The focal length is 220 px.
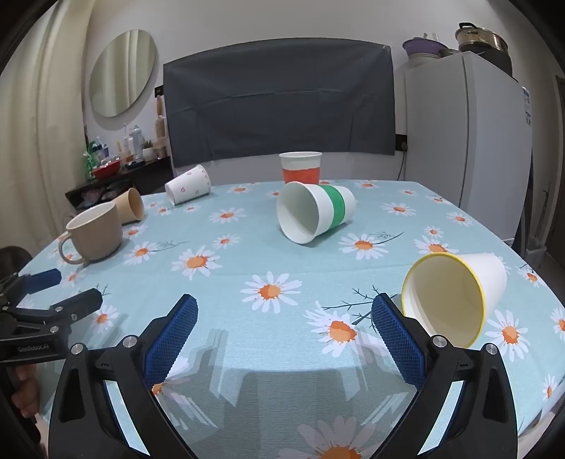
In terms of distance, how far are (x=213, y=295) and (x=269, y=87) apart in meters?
0.978

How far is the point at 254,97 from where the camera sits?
859 mm

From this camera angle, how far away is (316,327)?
0.155 m

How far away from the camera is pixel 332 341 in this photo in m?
0.142

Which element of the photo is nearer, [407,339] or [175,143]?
[407,339]

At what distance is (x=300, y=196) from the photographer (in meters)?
0.286

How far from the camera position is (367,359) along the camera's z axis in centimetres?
12.3

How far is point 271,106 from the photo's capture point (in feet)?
2.885

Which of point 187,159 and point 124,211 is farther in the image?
point 187,159

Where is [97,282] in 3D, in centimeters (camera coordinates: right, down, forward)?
(-24.1, 6.2, 20.3)

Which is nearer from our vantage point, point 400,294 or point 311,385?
point 311,385

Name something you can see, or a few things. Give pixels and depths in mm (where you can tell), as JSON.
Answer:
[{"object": "green cup", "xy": [314, 212]}, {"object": "orange cup", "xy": [300, 168], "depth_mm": 325}]

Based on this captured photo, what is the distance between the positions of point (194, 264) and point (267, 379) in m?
0.163

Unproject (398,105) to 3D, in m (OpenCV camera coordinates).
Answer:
(0.586, -0.646, 0.829)

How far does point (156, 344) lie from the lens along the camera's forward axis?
6.6 centimetres

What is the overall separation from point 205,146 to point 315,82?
0.621m

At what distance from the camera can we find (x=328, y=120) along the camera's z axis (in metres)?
0.897

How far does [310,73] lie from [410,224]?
0.884 m
